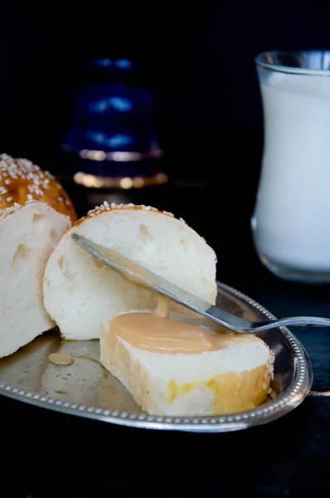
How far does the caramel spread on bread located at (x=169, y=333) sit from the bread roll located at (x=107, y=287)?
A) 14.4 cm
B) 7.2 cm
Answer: B) 7.2 cm
